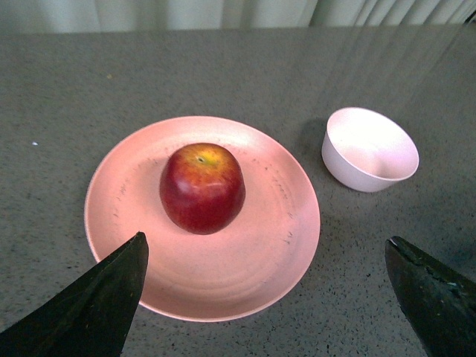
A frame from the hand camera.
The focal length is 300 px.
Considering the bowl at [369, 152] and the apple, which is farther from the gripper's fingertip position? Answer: bowl
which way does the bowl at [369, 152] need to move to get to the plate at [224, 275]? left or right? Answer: left
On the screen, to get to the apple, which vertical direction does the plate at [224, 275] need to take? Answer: up
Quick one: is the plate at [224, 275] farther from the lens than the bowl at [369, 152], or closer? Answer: closer
